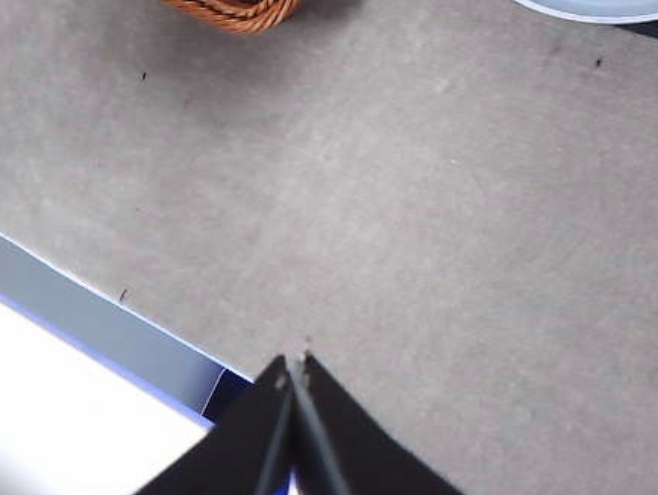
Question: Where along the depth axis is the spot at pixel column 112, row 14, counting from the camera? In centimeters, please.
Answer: 50.3

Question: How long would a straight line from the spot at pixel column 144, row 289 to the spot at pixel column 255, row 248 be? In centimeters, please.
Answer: 8.4

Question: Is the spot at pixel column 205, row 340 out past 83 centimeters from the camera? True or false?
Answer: False

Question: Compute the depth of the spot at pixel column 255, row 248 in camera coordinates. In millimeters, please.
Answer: 437

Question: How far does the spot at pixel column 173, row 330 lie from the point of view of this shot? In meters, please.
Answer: 0.445

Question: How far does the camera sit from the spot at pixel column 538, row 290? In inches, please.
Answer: 15.0

